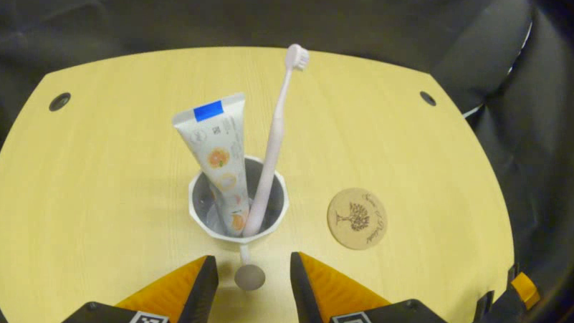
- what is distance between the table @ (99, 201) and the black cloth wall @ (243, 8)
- About 554 mm.
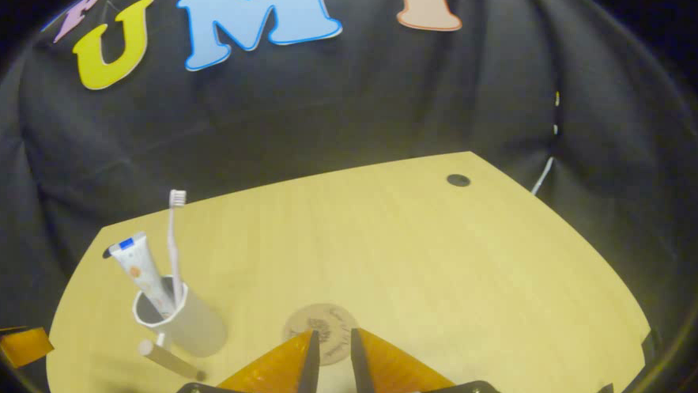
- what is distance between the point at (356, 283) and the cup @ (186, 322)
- About 233 mm.
